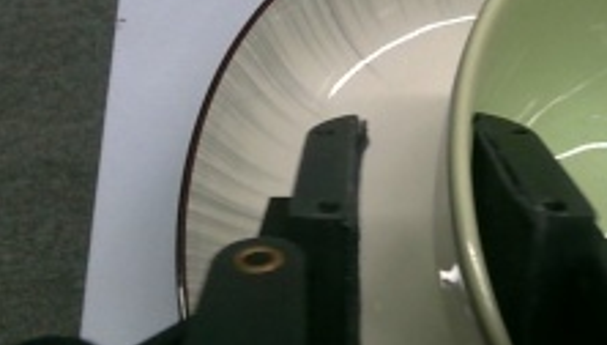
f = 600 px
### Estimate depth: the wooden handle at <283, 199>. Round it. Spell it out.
Not visible

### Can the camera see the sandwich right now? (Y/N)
N

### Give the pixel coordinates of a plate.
<348, 61>

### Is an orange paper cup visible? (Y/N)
N

